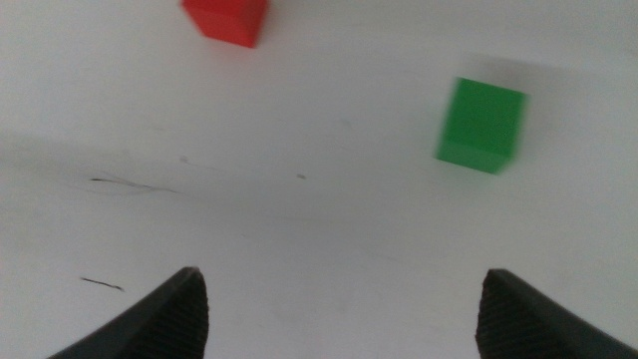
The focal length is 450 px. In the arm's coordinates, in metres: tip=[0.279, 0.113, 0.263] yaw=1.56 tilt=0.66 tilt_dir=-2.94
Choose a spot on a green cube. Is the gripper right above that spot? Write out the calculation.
Green cube: pixel (480, 126)
Spot straight below the gripper: (377, 308)
Gap right in the picture: about 0.076 m
Gap up in the picture: about 0.121 m
Picture right, in the arm's axes = (cos(yaw), sin(yaw)) = (cos(1.56), sin(1.56)) = (0.011, 1.000)
Picture up, in the arm's axes = (-sin(yaw), cos(yaw)) = (-1.000, 0.011)
Move = gap right * picture right + gap up * picture up = 0.076 * (0.011, 1.000) + 0.121 * (-1.000, 0.011) = (-0.120, 0.077) m
Target = tip + move = (0.279, 0.113) + (-0.120, 0.077) = (0.159, 0.190) m
Length of the move = sqrt((-0.120)^2 + 0.077^2) = 0.143 m
Lined up (within 0.02 m)? 0.143 >= 0.02, so no
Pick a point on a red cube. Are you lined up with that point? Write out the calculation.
Red cube: pixel (226, 20)
Spot straight below the gripper: (377, 308)
Gap right in the picture: about -0.113 m
Gap up in the picture: about 0.223 m
Picture right, in the arm's axes = (cos(yaw), sin(yaw)) = (cos(1.56), sin(1.56)) = (0.011, 1.000)
Picture up, in the arm's axes = (-sin(yaw), cos(yaw)) = (-1.000, 0.011)
Move = gap right * picture right + gap up * picture up = -0.113 * (0.011, 1.000) + 0.223 * (-1.000, 0.011) = (-0.224, -0.111) m
Target = tip + move = (0.279, 0.113) + (-0.224, -0.111) = (0.055, 0.002) m
Length of the move = sqrt((-0.224)^2 + (-0.111)^2) = 0.250 m
Lined up (within 0.02 m)? 0.250 >= 0.02, so no
